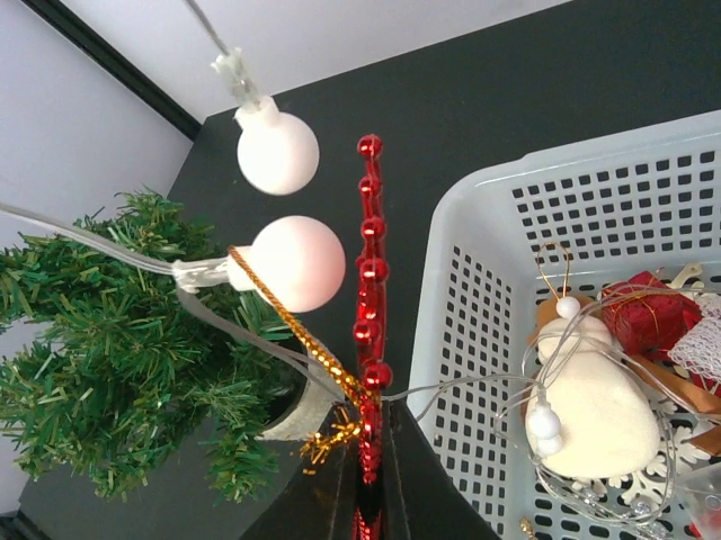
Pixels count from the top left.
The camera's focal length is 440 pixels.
lens-to-surface at x=39, y=381 distance (millimeters)	246
sensor-to-surface at x=76, y=279 distance (millimeters)	232
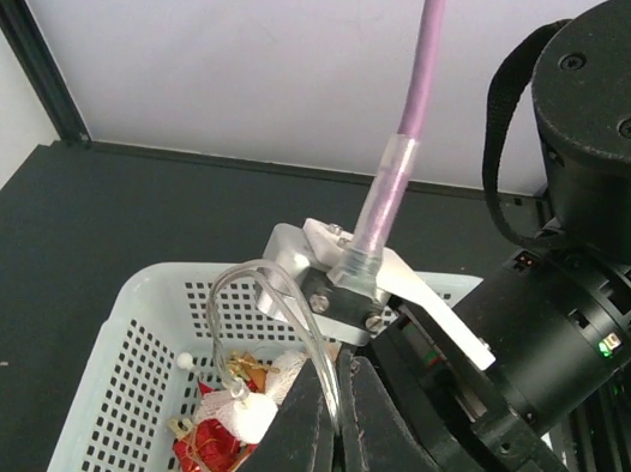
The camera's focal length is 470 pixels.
lens-to-surface at x=613, y=427 distance (millimeters)	444
sensor-to-surface at x=114, y=127 distance (millimeters)	730
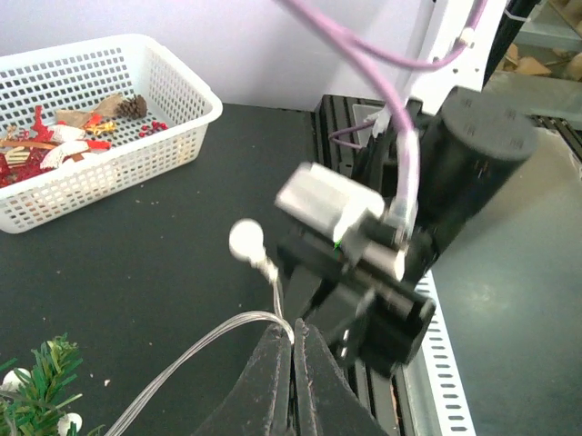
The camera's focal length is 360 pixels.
lens-to-surface at x=205, y=262 distance (millimeters)	468
sensor-to-surface at x=410, y=25 distance (millimeters)	648
